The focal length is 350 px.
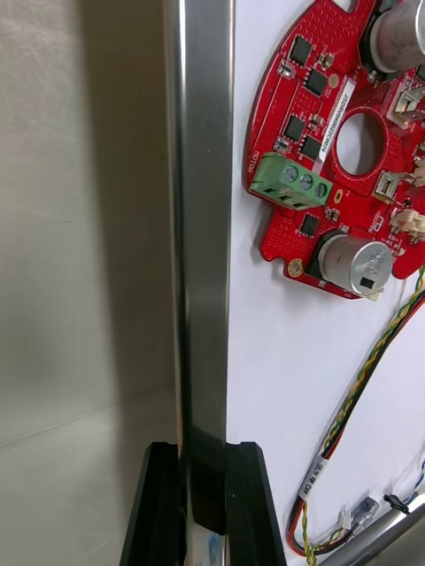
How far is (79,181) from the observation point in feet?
0.346

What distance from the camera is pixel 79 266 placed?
0.373ft

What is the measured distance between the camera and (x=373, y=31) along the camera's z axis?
5.10 inches

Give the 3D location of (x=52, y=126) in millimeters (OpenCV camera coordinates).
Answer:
(-43, -44, 98)

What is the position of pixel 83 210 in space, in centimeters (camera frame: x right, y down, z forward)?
(-3.8, -2.2, 10.9)

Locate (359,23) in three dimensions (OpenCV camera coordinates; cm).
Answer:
(5.8, -9.7, 12.9)

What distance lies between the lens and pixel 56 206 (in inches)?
4.12

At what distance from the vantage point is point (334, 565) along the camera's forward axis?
0.831 feet

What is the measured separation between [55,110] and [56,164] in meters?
0.015

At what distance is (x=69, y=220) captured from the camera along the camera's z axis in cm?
10.8

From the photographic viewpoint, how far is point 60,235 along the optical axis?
4.24 inches

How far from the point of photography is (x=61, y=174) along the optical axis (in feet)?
0.337

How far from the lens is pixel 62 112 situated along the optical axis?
98mm
